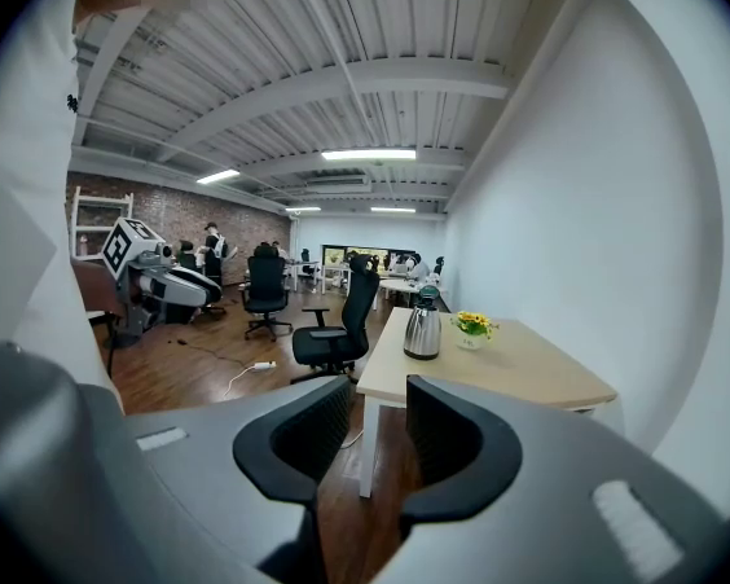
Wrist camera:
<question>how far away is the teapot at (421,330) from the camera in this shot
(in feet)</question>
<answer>2.4 feet</answer>
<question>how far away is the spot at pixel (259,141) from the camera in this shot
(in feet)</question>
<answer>8.8 feet</answer>
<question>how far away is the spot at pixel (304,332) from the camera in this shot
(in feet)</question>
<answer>5.4 feet</answer>
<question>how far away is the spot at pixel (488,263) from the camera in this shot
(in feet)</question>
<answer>6.7 feet</answer>
